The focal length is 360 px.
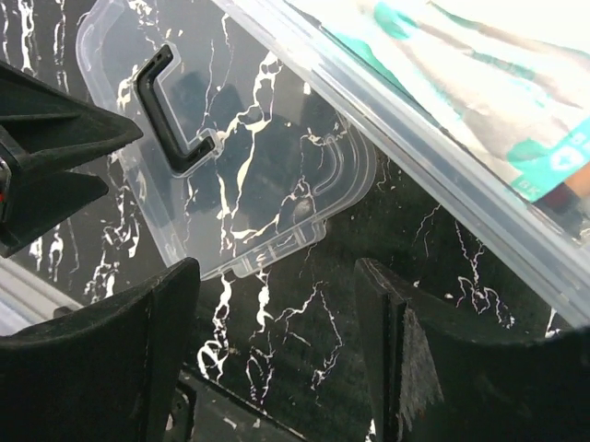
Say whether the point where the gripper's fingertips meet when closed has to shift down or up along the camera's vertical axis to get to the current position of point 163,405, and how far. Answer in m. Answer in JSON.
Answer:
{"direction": "down", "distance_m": 0.037}

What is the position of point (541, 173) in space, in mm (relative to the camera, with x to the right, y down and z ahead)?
(52, -11, 75)

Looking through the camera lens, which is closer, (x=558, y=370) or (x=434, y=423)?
(x=558, y=370)

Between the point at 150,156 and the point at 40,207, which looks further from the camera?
the point at 150,156

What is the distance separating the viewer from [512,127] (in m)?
0.074

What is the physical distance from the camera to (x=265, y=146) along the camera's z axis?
0.236 meters

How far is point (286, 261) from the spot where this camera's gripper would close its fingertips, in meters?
0.092

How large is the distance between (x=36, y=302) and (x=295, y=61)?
15.94 inches

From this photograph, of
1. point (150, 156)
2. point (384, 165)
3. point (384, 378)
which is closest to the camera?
point (384, 378)

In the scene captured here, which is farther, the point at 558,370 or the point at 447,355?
the point at 447,355

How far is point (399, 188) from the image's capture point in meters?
0.199

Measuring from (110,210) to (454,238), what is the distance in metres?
0.283

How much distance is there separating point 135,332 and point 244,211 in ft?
0.555

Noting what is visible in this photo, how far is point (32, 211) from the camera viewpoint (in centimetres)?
24.0

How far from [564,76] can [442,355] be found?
56 mm

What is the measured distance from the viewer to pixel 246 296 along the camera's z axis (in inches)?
10.27

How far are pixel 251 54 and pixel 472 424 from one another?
23.0cm

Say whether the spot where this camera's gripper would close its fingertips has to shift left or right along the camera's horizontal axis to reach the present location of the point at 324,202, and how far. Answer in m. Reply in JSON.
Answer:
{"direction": "right", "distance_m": 0.026}

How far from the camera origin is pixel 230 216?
258 mm

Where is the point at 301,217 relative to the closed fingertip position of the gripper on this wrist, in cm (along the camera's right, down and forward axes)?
(1.2, -2.1, 8.1)

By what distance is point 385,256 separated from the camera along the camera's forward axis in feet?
0.682

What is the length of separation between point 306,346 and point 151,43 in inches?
9.79

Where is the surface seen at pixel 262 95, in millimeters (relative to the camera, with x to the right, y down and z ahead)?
(-21, -83, 232)

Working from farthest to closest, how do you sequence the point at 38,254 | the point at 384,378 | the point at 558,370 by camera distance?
the point at 38,254, the point at 384,378, the point at 558,370

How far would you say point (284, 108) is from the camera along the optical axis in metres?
0.225

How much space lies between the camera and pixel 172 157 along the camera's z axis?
0.277 meters

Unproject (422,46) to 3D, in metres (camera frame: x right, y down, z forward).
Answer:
(0.027, -0.038, 0.077)
